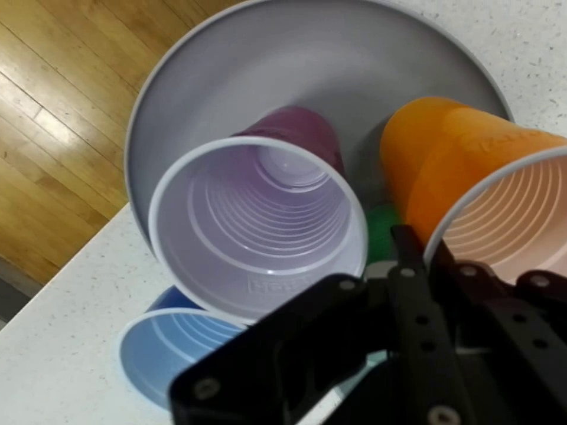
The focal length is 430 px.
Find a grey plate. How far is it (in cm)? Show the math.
Position in the image: (344, 58)
Edges: (128, 133), (487, 76)
Size in the image = sqrt((487 - 128)^2 + (133 - 76)^2) = 363 px
Actual size: about 22.3 cm
Depth = focal length * actual size / size in the image = 430 * 22.3 / 363 = 26.4 cm
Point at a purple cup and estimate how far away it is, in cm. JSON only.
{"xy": [257, 222], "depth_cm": 25.8}
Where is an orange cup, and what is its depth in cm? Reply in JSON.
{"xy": [535, 201], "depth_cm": 20.4}
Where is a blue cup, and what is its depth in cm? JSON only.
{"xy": [178, 332], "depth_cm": 27.0}
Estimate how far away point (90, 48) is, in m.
1.107
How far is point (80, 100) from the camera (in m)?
1.178
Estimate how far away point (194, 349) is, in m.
0.274
